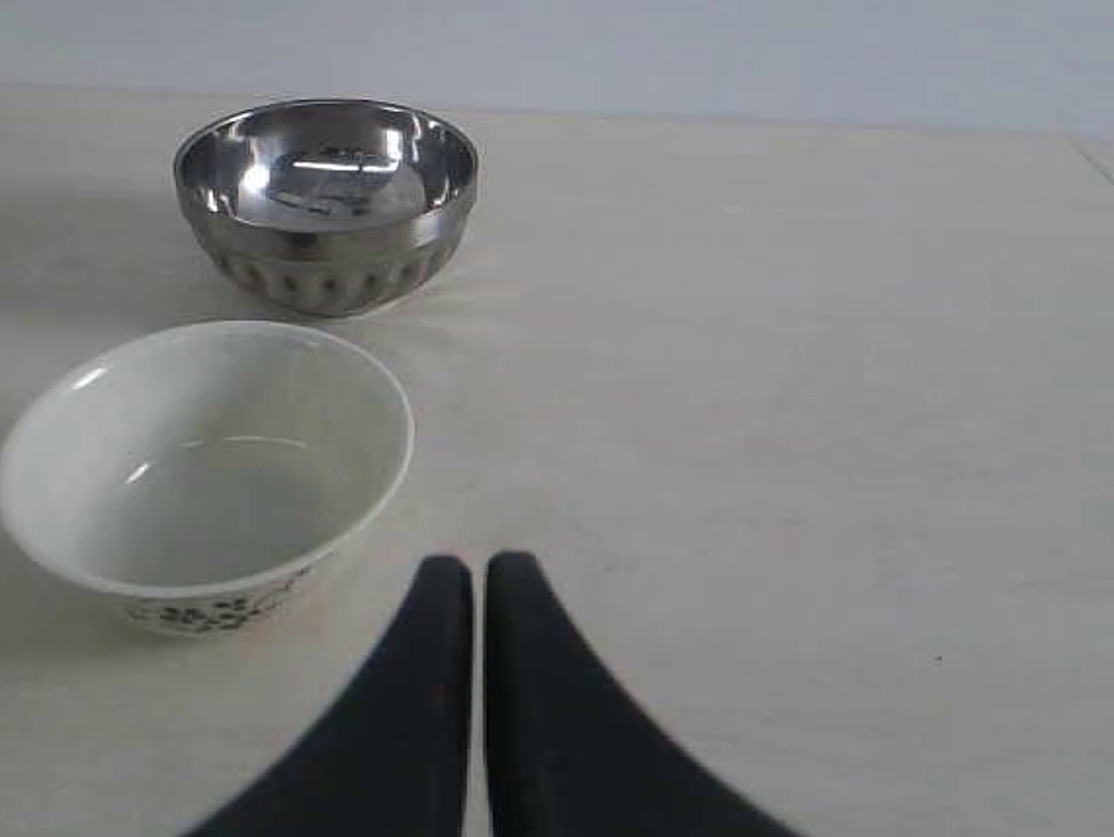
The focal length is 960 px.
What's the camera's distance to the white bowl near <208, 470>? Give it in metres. around 0.366 m
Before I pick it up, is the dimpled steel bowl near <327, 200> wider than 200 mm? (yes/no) no
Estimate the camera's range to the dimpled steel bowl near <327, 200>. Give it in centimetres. around 47.9 cm
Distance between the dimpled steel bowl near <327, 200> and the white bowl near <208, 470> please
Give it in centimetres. around 16.8 cm
